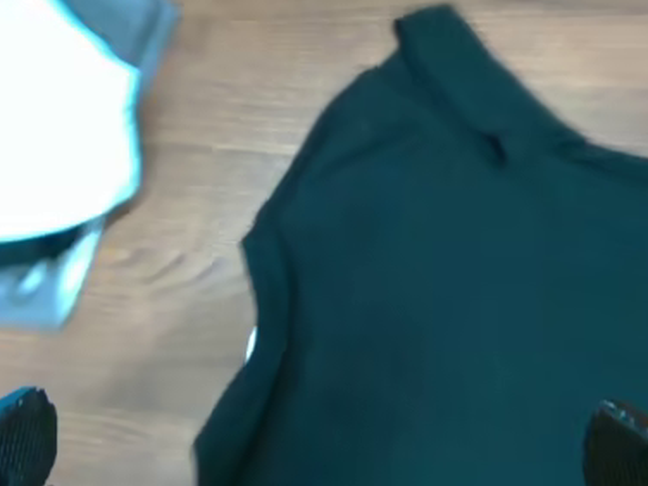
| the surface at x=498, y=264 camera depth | 445 mm |
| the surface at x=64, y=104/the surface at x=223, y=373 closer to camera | the surface at x=64, y=104 |
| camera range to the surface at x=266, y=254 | 443 mm |
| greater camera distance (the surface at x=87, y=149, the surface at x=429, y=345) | the surface at x=429, y=345 |
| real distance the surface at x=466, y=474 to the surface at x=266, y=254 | 222 mm |
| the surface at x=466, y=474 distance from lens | 417 mm |
